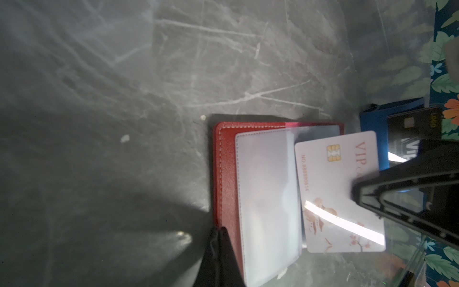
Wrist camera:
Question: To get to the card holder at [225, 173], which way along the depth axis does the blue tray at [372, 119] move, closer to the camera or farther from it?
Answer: closer

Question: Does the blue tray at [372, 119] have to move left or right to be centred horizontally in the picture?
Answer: left

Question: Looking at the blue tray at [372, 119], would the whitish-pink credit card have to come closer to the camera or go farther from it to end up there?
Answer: farther

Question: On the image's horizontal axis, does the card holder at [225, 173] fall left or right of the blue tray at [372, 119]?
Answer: left

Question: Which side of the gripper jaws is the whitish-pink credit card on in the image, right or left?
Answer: right

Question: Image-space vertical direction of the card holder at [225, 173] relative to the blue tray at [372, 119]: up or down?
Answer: down

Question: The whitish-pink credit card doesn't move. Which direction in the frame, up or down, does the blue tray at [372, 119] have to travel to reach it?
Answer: down

